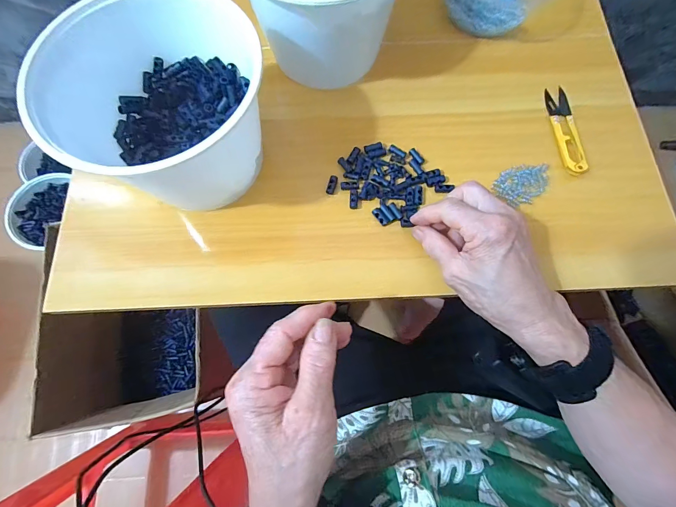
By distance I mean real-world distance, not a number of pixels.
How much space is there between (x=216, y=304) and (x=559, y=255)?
326 mm

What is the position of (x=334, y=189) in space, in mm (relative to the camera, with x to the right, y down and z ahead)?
(-4, -64, 330)

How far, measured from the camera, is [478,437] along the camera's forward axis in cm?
27.3

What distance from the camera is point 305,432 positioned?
0.599 ft

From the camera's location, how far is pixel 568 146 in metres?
0.338

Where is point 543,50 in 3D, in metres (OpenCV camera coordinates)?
(0.240, -0.236, 0.384)

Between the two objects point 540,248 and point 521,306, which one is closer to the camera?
point 521,306

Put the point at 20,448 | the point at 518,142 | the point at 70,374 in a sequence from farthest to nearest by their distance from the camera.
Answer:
the point at 20,448
the point at 70,374
the point at 518,142

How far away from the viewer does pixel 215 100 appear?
31.2 centimetres

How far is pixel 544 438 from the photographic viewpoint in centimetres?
30.8

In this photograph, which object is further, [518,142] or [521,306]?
[518,142]

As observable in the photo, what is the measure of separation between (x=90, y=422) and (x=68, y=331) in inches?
6.52

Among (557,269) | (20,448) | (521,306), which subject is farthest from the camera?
(20,448)

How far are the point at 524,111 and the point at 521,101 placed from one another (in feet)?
0.047

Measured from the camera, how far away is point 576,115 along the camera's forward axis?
35.4cm

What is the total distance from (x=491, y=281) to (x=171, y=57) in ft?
1.124

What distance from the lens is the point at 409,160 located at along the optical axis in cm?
33.6

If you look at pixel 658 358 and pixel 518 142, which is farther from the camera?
pixel 658 358

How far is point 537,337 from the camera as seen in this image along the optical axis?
24.2cm

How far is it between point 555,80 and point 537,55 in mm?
40

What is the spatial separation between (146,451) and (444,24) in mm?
966

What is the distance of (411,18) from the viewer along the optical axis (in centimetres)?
41.4

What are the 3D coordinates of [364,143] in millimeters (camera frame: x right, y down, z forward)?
(27, -114, 344)
